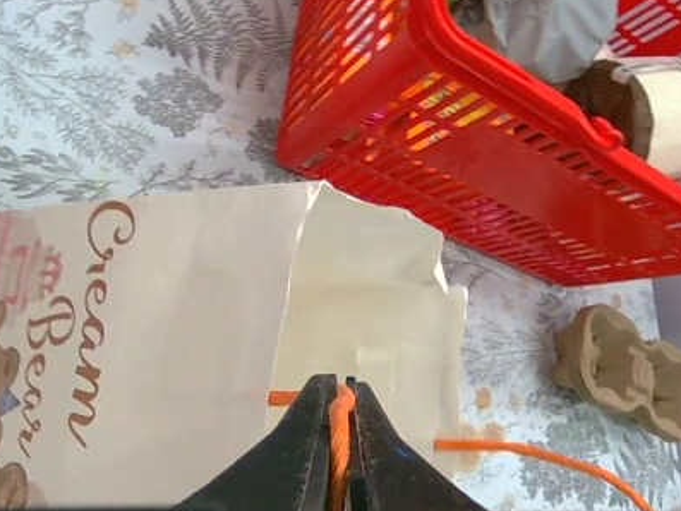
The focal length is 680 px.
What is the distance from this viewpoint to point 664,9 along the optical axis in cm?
71.2

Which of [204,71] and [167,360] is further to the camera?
[204,71]

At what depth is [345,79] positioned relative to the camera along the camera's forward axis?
1.544 ft

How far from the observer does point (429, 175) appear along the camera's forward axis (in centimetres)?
53.5

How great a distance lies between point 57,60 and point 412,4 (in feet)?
0.871

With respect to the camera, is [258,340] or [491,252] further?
[491,252]

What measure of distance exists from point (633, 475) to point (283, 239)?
71.1cm

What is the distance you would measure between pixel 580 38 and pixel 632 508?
51.0 cm

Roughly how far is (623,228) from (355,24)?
0.280m

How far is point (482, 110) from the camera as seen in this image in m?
0.437

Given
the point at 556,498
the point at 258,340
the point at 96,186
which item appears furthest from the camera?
the point at 556,498

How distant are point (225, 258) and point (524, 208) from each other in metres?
0.412

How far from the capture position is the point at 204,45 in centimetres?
56.4

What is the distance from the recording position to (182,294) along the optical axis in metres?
0.199

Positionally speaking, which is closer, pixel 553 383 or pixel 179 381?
pixel 179 381

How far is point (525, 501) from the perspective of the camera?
25.28 inches

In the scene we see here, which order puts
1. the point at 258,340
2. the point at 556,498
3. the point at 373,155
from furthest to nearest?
the point at 556,498
the point at 373,155
the point at 258,340

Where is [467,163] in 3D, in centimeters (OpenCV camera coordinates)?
(9.4, -6.7, 50.5)

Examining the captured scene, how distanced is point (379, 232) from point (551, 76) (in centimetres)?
44.7

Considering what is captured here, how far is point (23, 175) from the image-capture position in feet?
1.485

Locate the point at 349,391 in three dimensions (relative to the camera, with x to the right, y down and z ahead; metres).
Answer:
(0.002, 0.027, 0.129)

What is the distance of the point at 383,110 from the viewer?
46.0 centimetres

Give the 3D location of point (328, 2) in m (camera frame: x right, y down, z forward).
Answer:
(-0.009, -0.199, 0.549)
